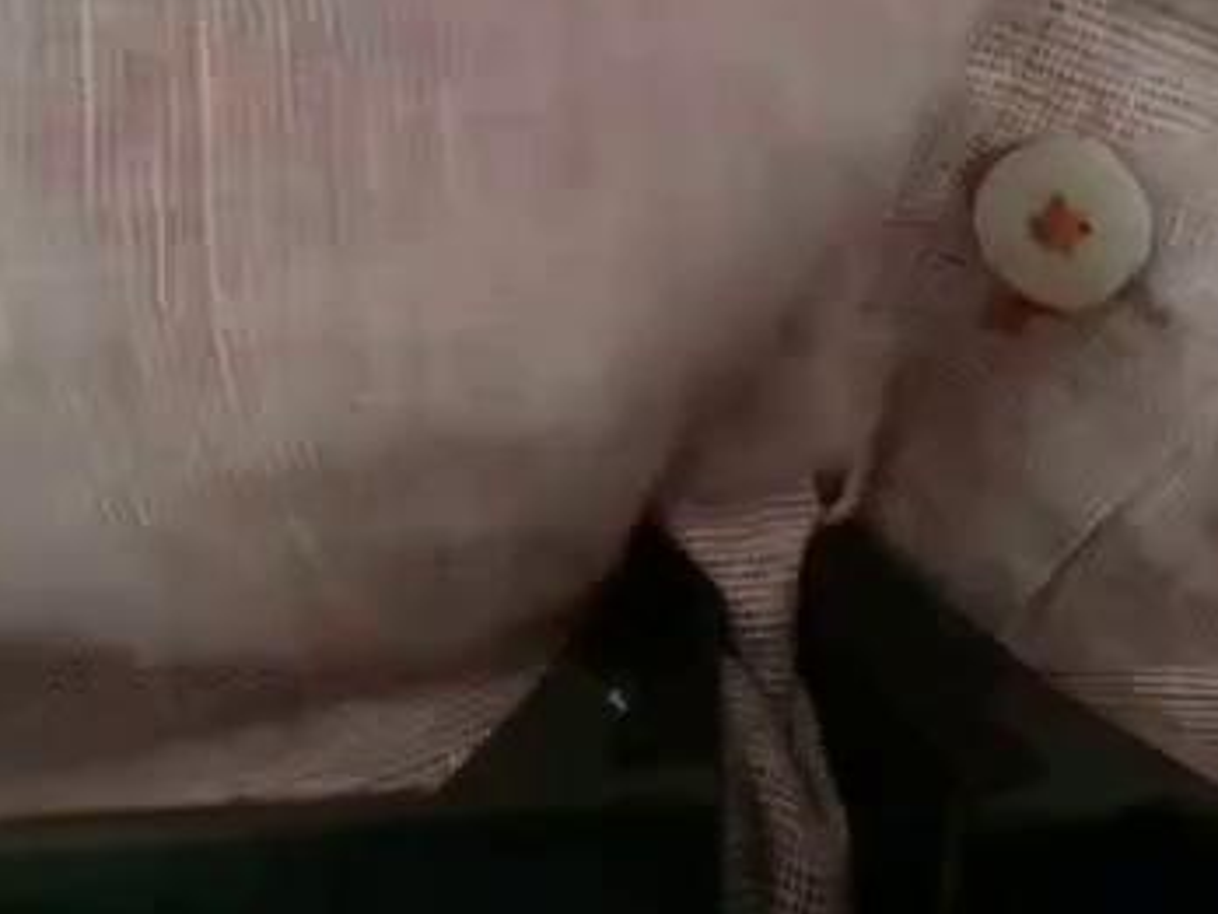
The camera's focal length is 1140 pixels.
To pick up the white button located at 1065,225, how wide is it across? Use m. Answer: 0.017 meters or so.
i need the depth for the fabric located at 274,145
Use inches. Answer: It's about 4.3 inches away.
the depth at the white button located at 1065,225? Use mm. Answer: 113 millimeters.
